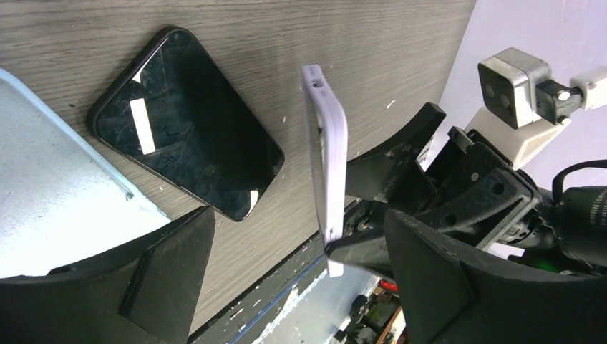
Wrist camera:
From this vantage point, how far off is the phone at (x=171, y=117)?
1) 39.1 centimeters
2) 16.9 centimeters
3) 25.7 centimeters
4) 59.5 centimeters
2

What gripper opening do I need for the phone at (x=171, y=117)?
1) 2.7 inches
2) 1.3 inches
1

